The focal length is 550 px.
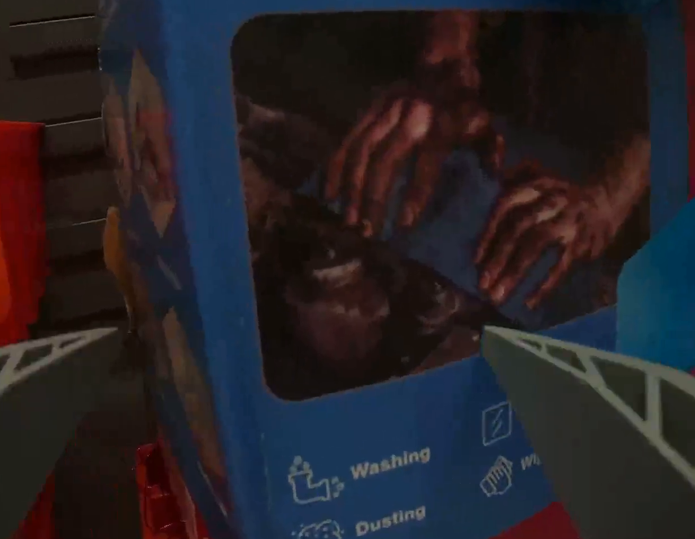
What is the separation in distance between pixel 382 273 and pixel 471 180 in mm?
29

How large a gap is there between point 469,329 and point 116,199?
0.21 meters

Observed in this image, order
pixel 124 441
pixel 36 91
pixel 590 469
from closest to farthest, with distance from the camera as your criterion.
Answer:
pixel 590 469 < pixel 36 91 < pixel 124 441

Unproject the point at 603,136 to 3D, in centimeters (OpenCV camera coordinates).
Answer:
(6.5, -3.2, 13.7)

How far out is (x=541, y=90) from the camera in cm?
12.4

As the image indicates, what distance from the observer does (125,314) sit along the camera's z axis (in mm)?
285

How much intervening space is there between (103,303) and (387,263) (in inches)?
8.38

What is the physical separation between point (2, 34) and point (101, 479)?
0.24m

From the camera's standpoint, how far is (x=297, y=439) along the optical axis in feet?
0.38

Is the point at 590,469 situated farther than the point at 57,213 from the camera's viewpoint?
No

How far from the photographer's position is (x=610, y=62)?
0.13 meters

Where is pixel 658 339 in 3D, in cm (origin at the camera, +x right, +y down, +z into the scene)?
(9.2, 2.2, 16.5)

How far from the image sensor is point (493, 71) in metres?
0.12

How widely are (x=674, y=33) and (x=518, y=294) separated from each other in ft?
0.29

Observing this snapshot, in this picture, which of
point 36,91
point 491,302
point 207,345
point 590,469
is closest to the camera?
point 590,469

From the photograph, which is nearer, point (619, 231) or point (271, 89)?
point (271, 89)

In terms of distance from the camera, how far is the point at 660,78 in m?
0.14

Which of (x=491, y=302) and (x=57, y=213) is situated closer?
(x=491, y=302)

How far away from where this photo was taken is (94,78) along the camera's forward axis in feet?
0.83

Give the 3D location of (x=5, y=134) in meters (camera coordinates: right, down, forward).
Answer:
(-0.097, -0.037, 0.141)

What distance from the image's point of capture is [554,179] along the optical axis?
0.13 m

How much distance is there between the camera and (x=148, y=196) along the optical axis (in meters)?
0.12
